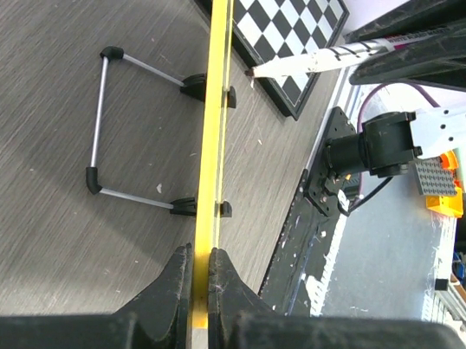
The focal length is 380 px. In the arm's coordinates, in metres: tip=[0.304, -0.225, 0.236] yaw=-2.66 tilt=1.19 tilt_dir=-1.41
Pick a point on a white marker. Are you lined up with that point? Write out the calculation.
White marker: at (338, 56)
Where the gripper would land if lowered straight down: (42, 272)
Offset right in the image ≈ 0.052 m
Offset up in the image ≈ 0.091 m
Image right, in the arm's axes = (cos(yaw), sin(yaw)) = (cos(-2.66), sin(-2.66)) = (-0.886, -0.463)
Image up, in the arm's axes = (-sin(yaw), cos(yaw)) = (0.463, -0.886)
Move = offset right × image right + offset up × image up = 0.052 × (-0.886, -0.463) + 0.091 × (0.463, -0.886) = (-0.004, -0.105) m
Goal = tip + move = (0.304, -0.225) + (-0.004, -0.105) = (0.300, -0.330) m
Length of the move = √((-0.004)² + (-0.105)²) = 0.105 m
Lined up (within 0.02 m)? 0.105 ≥ 0.02, so no
